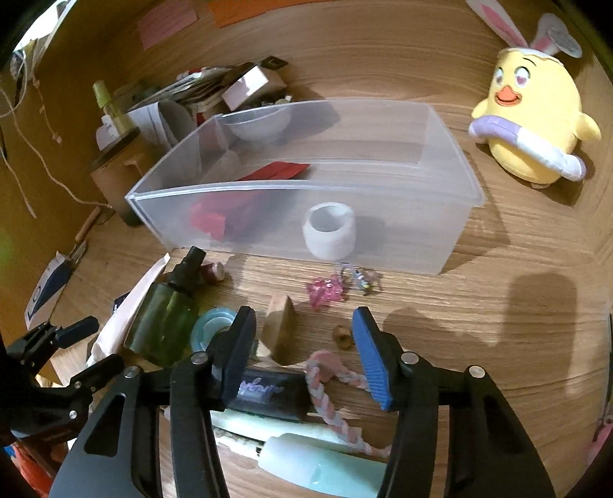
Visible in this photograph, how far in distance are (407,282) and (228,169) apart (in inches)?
9.83

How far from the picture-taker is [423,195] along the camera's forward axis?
0.100 metres

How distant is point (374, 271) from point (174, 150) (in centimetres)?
22.1

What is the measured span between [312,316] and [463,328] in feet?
0.335

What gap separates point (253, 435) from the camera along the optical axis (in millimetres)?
97

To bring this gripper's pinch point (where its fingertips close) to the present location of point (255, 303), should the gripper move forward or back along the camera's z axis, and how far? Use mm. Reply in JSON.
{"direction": "forward", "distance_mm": 36}

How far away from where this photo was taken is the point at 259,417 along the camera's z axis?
10.2 cm

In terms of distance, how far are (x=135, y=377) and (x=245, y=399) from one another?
60 millimetres

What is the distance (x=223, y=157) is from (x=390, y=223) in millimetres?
241

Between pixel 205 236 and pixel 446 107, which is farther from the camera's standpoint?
pixel 446 107

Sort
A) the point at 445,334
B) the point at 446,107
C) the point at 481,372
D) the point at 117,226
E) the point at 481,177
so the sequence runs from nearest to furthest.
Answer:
the point at 481,372, the point at 445,334, the point at 481,177, the point at 446,107, the point at 117,226

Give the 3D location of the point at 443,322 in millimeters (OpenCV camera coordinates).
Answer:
(91, 44, 129)

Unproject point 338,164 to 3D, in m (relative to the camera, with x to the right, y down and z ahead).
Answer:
(0.041, -0.102, 0.255)

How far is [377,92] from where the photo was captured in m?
0.283

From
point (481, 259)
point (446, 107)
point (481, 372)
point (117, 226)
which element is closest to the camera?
point (481, 372)

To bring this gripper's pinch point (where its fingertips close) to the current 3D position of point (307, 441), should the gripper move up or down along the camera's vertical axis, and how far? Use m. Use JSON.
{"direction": "down", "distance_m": 0.053}

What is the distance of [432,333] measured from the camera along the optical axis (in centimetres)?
12.6

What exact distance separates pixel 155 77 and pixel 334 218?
49.7 centimetres

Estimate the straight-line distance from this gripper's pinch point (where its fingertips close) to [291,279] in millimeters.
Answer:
48

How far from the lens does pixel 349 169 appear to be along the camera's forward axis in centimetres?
24.6

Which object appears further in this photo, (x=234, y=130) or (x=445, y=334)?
(x=234, y=130)

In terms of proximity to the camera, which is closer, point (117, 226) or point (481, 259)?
point (481, 259)

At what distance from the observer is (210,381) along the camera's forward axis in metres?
0.066

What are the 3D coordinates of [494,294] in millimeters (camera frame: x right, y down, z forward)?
(140, 29, 128)

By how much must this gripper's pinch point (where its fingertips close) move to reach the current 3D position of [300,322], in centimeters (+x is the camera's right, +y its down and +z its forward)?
(-0.2, 0.8, 2.1)

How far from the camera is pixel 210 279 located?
17.8 cm

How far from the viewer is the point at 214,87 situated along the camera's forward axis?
0.257 metres
